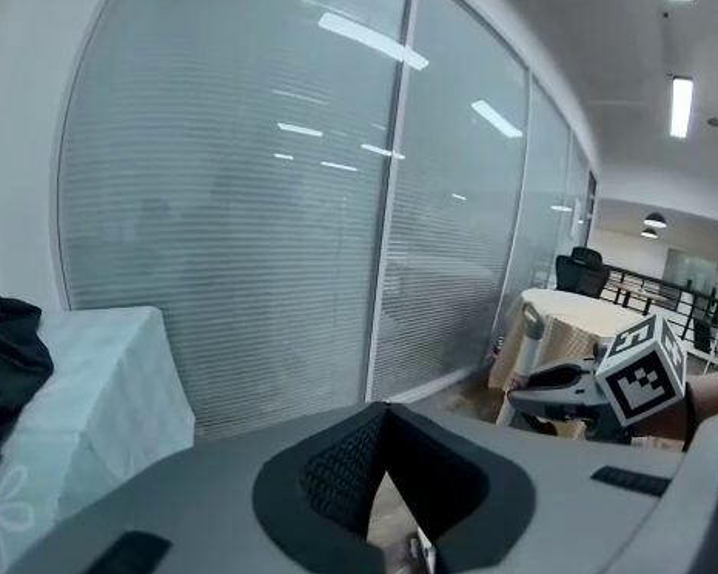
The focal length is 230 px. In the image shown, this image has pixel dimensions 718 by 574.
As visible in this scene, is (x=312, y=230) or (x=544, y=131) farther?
(x=544, y=131)

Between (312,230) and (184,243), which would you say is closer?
(184,243)

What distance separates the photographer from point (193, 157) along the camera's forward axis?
1.786ft

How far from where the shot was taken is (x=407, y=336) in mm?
1145

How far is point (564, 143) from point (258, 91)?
8.434ft

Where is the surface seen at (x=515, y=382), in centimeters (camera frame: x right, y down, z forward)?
(19.6, 12.2, 24.4)

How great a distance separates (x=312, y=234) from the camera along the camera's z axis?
0.78 m

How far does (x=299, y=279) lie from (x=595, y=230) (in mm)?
4635

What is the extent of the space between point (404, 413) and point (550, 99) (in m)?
2.57

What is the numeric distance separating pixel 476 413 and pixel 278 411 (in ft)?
3.66

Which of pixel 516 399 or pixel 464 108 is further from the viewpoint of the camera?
pixel 464 108

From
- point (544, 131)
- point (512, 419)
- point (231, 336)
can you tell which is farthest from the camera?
point (544, 131)

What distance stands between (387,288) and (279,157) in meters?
0.65

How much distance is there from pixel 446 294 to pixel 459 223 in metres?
0.39

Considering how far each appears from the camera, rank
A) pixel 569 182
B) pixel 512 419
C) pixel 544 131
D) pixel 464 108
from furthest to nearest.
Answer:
pixel 569 182 > pixel 544 131 > pixel 464 108 > pixel 512 419

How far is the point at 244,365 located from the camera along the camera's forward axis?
784mm

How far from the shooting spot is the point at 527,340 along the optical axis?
22.9 cm

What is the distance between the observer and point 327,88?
2.129ft

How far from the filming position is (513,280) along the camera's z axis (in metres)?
1.54

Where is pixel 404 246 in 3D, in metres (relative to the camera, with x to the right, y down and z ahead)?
(0.194, -0.174, 0.980)

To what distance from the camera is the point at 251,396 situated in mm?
830

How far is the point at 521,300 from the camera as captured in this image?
44.21 inches

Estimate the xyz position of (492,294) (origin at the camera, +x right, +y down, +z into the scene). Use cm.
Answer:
(90.9, 5.2, 143.8)
